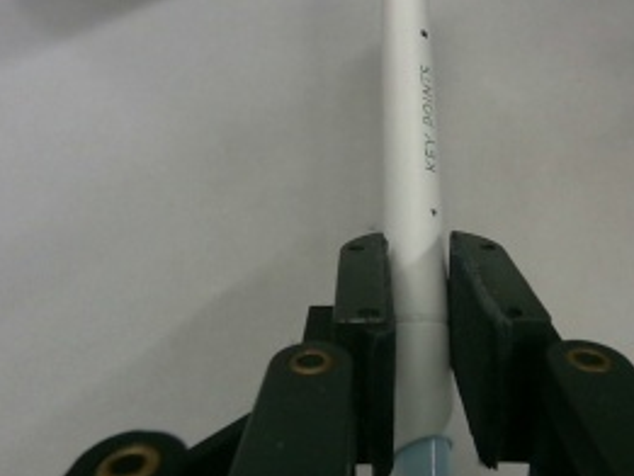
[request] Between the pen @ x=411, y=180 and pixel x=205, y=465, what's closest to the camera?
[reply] pixel x=205, y=465
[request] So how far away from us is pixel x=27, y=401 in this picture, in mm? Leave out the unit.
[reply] 119
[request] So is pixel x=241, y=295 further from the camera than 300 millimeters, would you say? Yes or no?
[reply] no
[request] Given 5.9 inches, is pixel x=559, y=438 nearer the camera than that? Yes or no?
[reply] yes
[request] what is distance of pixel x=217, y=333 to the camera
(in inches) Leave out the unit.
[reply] 5.0
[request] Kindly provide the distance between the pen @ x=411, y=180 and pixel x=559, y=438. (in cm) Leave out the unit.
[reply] 4.9
